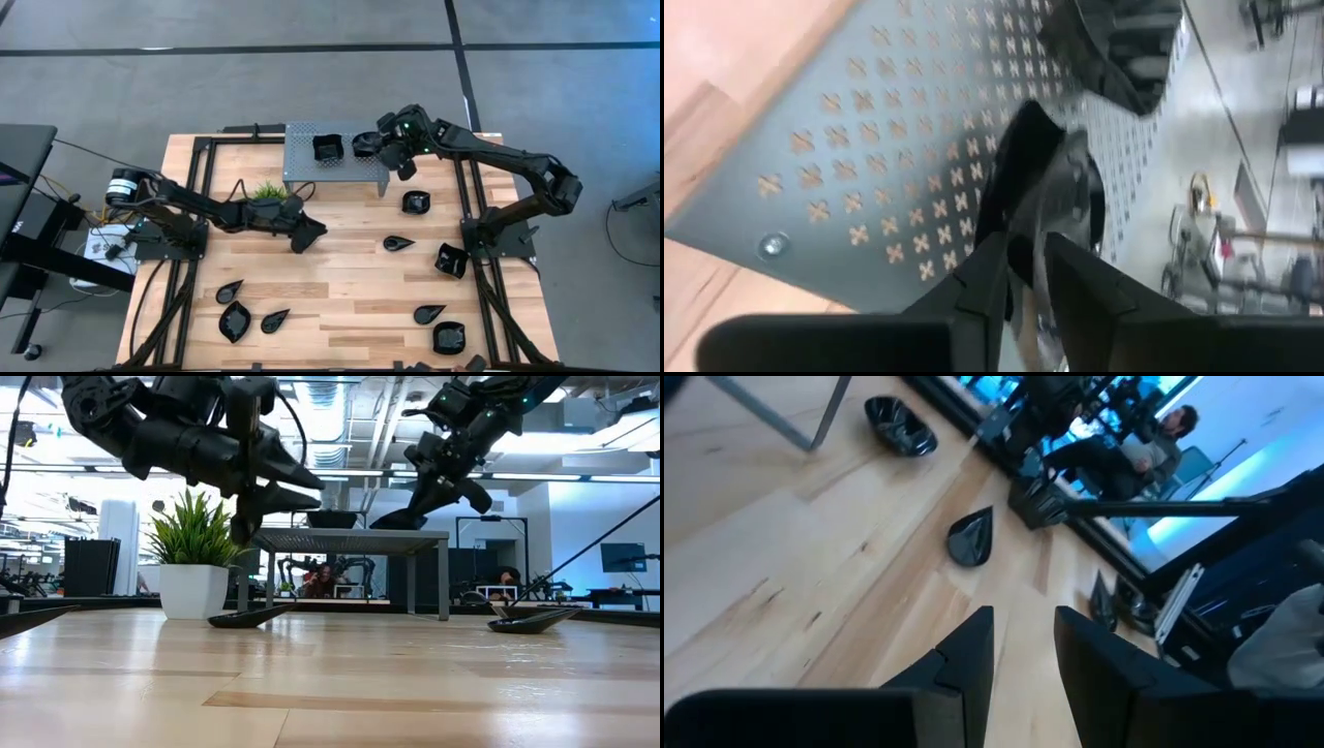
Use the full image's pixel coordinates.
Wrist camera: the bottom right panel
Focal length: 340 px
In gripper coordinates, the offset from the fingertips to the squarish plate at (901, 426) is 11.7 cm left, 7.3 cm up and 30.5 cm forward.
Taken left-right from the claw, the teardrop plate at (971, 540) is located 3.6 cm left.
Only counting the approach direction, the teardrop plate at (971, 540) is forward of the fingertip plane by 23.3 cm.
